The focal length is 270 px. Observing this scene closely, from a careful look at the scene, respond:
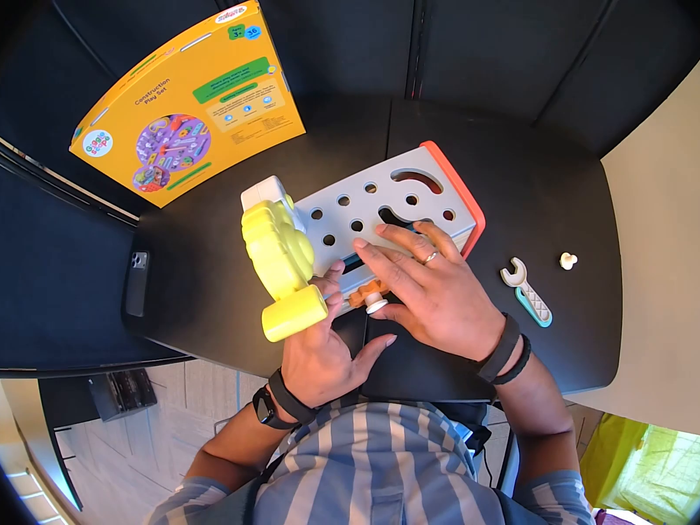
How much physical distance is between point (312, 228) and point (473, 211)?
187 mm

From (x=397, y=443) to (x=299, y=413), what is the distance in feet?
0.476

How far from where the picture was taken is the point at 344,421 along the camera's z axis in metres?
0.347

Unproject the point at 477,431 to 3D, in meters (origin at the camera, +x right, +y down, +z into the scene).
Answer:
(0.260, 0.349, 0.431)

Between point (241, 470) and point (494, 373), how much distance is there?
369mm

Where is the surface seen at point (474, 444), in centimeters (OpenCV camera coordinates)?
(25.3, 37.5, 41.7)

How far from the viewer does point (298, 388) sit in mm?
265

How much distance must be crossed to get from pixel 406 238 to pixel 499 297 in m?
0.270

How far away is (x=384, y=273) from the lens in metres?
0.235

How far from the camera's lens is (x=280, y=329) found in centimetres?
14.7

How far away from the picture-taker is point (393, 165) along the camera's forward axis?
31.1cm

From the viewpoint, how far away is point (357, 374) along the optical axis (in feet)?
0.909

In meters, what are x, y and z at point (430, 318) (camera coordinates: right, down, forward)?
(0.072, 0.050, 0.231)

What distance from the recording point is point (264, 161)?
520mm

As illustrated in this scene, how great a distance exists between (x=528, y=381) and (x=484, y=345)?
0.087 meters

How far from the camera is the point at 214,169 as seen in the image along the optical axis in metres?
0.507

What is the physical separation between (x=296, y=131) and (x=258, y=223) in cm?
41.4

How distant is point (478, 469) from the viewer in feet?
1.576
